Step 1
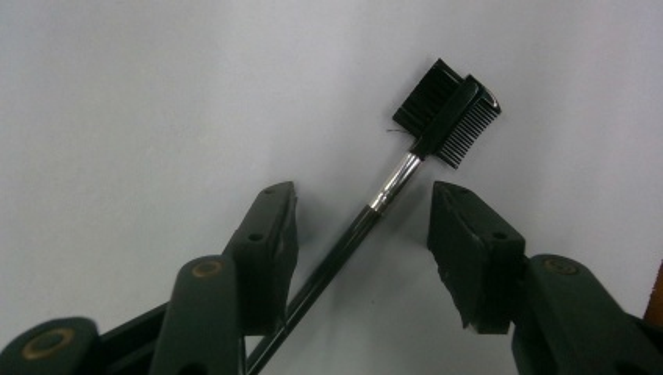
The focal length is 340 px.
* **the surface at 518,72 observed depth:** 106 mm.
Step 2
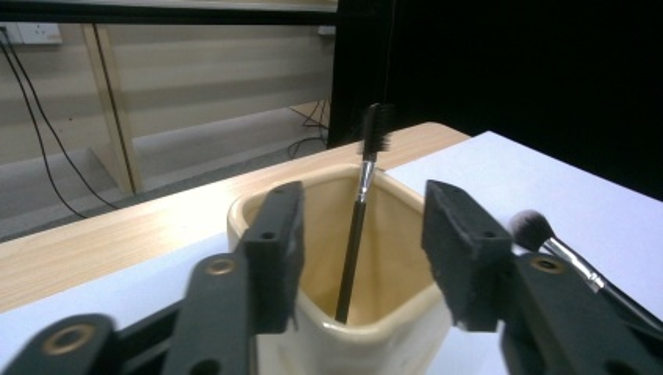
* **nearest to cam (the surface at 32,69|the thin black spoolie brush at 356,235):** The thin black spoolie brush at 356,235.
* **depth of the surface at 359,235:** 160 mm.
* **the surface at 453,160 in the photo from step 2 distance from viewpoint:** 444 mm.
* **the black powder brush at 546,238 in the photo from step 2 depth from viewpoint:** 294 mm.
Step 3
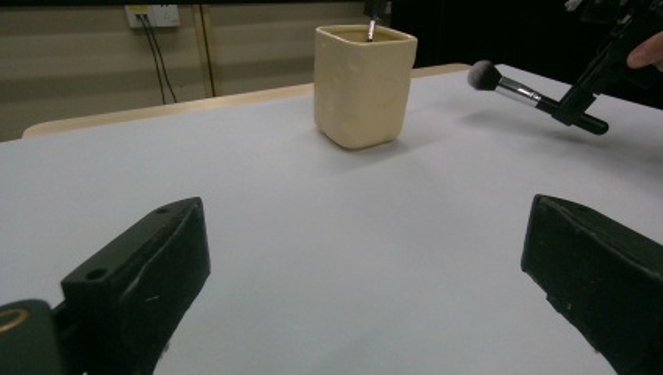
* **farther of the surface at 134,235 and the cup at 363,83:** The cup at 363,83.
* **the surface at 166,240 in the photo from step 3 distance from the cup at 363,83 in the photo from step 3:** 269 mm.
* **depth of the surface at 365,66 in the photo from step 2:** 1303 mm.
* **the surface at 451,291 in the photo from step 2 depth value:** 83 mm.
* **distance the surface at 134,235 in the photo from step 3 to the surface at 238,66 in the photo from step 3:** 1602 mm.
